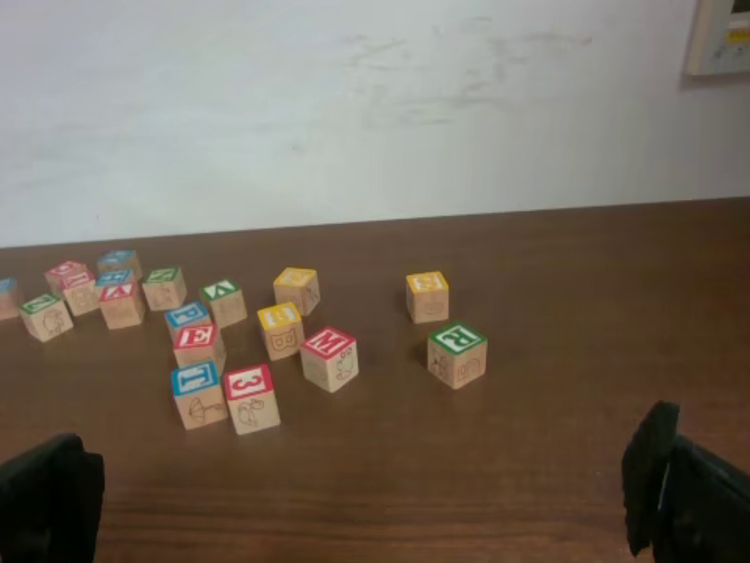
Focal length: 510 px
[request] If you reflected this image in a mirror held along its side edge, would the reflection show the wooden cube at [458, 344] to the right or left of the block at [250, 393]?
[reply] left
[request] If the frame were rotated by one half-turn, where would the block at [250, 393] sit relative to the wooden cube at [458, 344], right or left?
[reply] right
